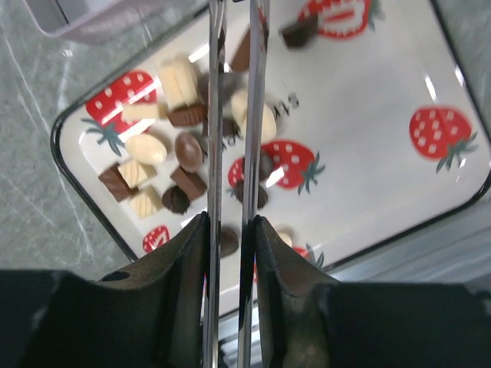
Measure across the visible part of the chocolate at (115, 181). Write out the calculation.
True span ~ 3.3 cm
Opposite edges: (106, 169), (128, 196)
Apparent span = sqrt((128 - 106)**2 + (196 - 169)**2) = 35 px
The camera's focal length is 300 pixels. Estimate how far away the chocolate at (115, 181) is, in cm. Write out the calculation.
Depth = focal length * true span / apparent span = 300 * 3.3 / 35 = 28.3 cm
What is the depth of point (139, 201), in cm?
29.7
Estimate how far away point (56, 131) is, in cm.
28.5
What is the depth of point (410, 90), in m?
0.256
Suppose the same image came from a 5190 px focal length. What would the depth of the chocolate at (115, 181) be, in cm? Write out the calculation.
Depth = focal length * true span / apparent span = 5190 * 3.3 / 35 = 489.3 cm
